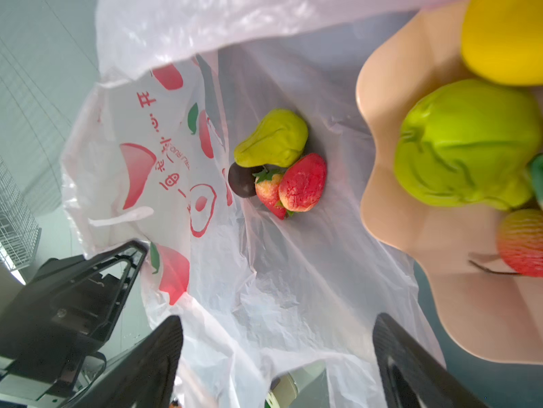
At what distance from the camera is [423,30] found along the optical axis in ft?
0.429

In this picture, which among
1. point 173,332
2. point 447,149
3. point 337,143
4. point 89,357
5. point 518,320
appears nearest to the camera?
point 173,332

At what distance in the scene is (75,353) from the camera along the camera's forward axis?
17.6cm

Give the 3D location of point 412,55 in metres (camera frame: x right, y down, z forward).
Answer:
(0.087, -0.086, 0.138)

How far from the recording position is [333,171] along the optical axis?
268 mm

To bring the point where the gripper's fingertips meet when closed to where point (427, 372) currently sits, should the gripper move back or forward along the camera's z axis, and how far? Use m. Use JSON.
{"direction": "back", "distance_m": 0.031}

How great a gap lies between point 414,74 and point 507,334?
16.6cm

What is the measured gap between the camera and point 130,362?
70 millimetres

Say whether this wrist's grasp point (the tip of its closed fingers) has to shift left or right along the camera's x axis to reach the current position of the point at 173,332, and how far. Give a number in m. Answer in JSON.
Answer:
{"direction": "left", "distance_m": 0.039}

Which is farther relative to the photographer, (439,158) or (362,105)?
(362,105)

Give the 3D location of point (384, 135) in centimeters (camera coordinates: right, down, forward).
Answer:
(8.1, -4.6, 16.4)

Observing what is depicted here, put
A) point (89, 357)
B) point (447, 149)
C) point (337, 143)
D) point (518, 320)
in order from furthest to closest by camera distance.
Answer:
point (337, 143) → point (89, 357) → point (518, 320) → point (447, 149)

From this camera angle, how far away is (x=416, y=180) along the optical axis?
0.437 ft

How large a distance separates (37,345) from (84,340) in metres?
0.026

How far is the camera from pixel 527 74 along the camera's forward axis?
0.092m

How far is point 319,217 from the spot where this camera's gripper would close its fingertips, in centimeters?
22.3

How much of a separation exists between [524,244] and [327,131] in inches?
7.09

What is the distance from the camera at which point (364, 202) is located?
180mm

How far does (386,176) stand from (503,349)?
123 millimetres

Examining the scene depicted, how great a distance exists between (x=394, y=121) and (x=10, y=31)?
2.082 ft

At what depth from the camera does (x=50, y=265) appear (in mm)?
178

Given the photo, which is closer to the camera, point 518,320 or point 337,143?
point 518,320

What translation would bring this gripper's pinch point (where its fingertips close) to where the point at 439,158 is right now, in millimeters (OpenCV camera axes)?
(88, -71, 24)

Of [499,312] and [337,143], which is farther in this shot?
[337,143]

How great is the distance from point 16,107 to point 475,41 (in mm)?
664

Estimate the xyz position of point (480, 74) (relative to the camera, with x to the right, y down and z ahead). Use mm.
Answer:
(100, -58, 106)

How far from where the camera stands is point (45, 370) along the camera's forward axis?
16.1 cm
